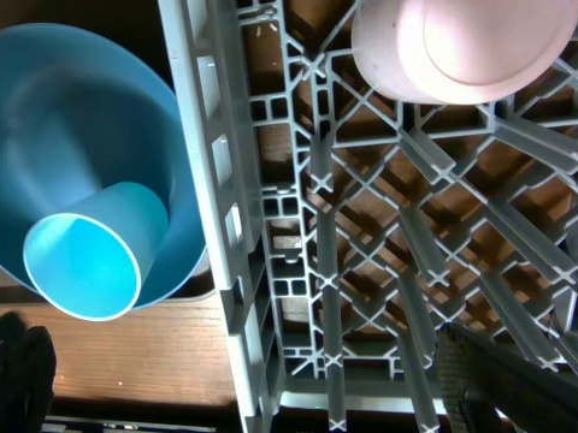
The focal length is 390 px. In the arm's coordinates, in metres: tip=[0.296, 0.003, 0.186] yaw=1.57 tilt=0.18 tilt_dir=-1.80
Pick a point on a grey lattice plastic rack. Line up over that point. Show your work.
Grey lattice plastic rack: at (301, 367)
Spot straight below the gripper: (285, 161)
Error right in the image: about 0.024 m
Error up in the image: about -0.169 m
Image right, in the arm's axes = (cos(yaw), sin(yaw)) = (cos(1.57), sin(1.57)) = (0.001, 1.000)
Image up, in the arm's axes = (-sin(yaw), cos(yaw)) = (-1.000, 0.001)
Move = error right * image right + error up * image up = 0.024 * (0.001, 1.000) + (-0.169) * (-1.000, 0.001) = (0.169, 0.024) m
Goal = tip + move = (0.296, 0.003) + (0.169, 0.024) = (0.465, 0.027) m
Distance to move = sqrt(0.169^2 + 0.024^2) = 0.171 m
Already lined up (within 0.02 m)? 0.171 >= 0.02, so no
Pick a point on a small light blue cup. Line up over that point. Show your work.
Small light blue cup: at (92, 245)
Spot straight below the gripper: (285, 161)
Error right in the image: about -0.131 m
Error up in the image: about -0.058 m
Image right, in the arm's axes = (cos(yaw), sin(yaw)) = (cos(1.57), sin(1.57)) = (0.001, 1.000)
Image up, in the arm's axes = (-sin(yaw), cos(yaw)) = (-1.000, 0.001)
Move = error right * image right + error up * image up = -0.131 * (0.001, 1.000) + (-0.058) * (-1.000, 0.001) = (0.058, -0.131) m
Goal = tip + move = (0.296, 0.003) + (0.058, -0.131) = (0.354, -0.128) m
Distance to move = sqrt(0.058^2 + (-0.131)^2) = 0.143 m
Already lined up (within 0.02 m)? 0.143 >= 0.02, so no
